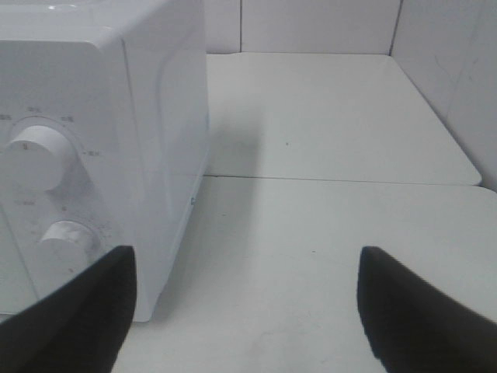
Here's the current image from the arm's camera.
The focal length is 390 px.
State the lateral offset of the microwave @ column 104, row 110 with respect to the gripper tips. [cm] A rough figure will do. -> 8 centimeters to the left
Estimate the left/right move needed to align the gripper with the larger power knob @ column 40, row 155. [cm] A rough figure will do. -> 12 centimeters to the left
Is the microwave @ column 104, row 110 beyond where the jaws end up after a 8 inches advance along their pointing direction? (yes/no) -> no
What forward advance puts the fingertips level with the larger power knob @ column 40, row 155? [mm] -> 118 millimeters
